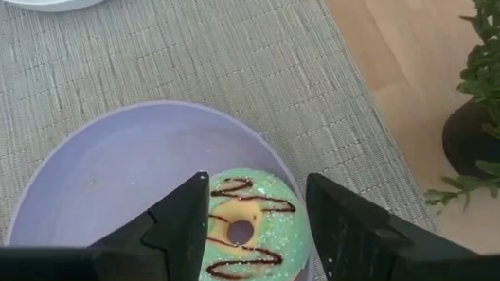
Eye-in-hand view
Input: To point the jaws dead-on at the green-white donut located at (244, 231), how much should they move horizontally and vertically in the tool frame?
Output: The gripper should go 0.1 cm left and 6.1 cm down.
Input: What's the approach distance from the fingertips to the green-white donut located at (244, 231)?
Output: The green-white donut located at (244, 231): 6.5 cm.
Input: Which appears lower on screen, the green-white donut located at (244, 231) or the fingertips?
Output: In the image, the green-white donut located at (244, 231) appears lower than the fingertips.
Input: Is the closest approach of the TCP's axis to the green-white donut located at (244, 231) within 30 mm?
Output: No.
